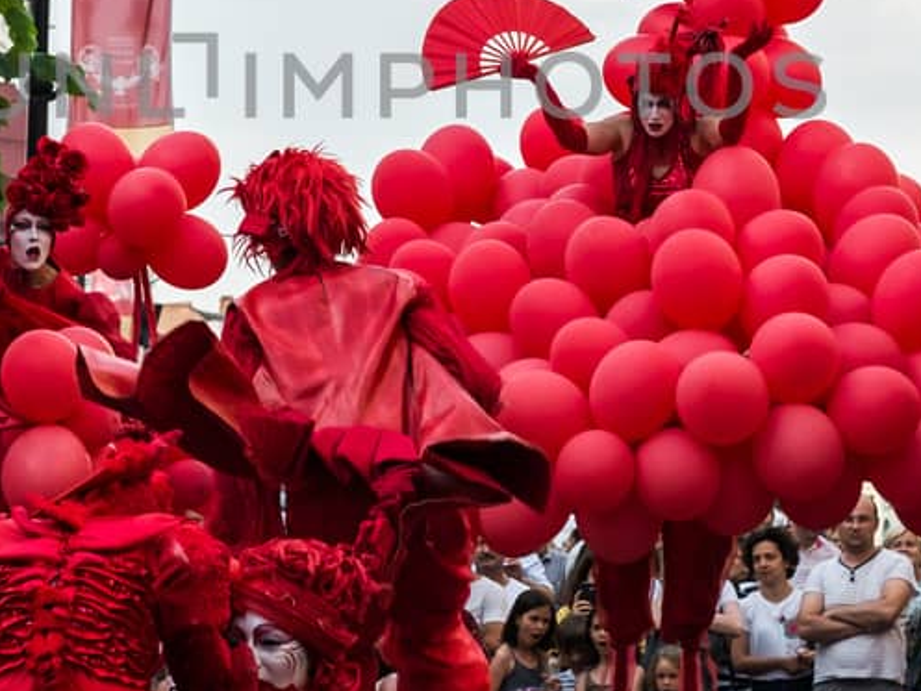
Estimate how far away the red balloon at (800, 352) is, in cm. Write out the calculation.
Edge pixels: (749, 358), (840, 358)
True size ≈ 28.3 cm
Size in pixels = 840 - 749 = 91 px
Focal length ≈ 3520 px
Distance from the camera = focal length * true size / size in pixels = 3520 * 28.3 / 91 = 1094.7 cm
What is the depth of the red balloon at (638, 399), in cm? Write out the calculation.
Edge pixels: (635, 339), (634, 446)
True size ≈ 33.2 cm
Size in pixels = sqrt((635 - 634)^2 + (446 - 339)^2) = 107 px
Distance from the camera = focal length * true size / size in pixels = 3520 * 33.2 / 107 = 1092.2 cm
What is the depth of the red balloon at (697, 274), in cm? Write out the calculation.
Edge pixels: (697, 228), (697, 329)
True size ≈ 31.4 cm
Size in pixels = 329 - 228 = 101 px
Distance from the camera = focal length * true size / size in pixels = 3520 * 31.4 / 101 = 1094.3 cm
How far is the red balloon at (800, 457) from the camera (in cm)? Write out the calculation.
Edge pixels: (800, 404), (800, 522)
True size ≈ 36.4 cm
Size in pixels = 522 - 404 = 118 px
Distance from the camera = focal length * true size / size in pixels = 3520 * 36.4 / 118 = 1085.8 cm
